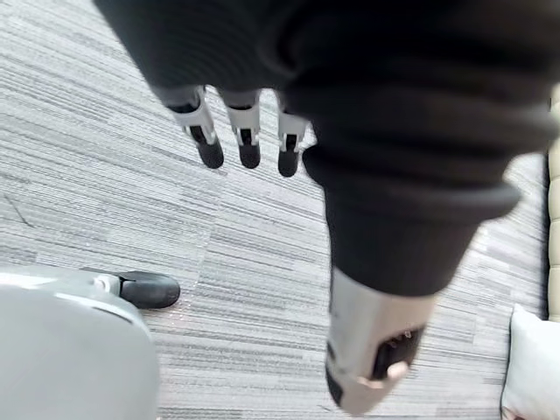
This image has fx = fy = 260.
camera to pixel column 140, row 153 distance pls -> 0.514 metres
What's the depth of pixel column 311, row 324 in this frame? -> 0.632 metres
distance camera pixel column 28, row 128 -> 0.454 metres
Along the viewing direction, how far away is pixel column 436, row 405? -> 0.797 metres
